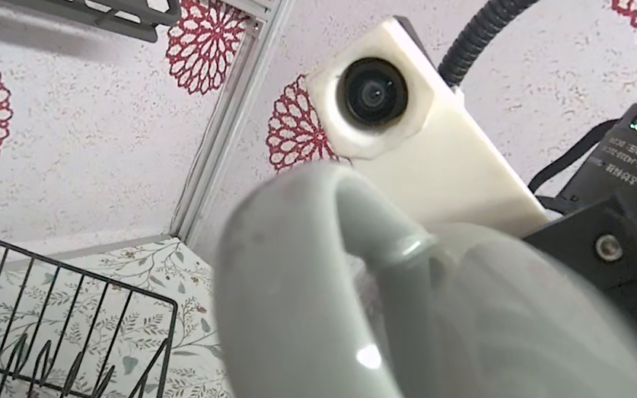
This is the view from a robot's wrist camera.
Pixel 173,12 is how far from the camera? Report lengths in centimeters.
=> 54.5 centimeters
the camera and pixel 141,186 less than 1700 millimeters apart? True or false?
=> true
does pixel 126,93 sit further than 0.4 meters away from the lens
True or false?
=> true
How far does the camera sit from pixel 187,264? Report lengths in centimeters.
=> 83.2 centimeters
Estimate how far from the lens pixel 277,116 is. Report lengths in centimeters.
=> 87.0 centimeters
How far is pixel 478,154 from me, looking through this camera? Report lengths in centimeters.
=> 14.5 centimeters
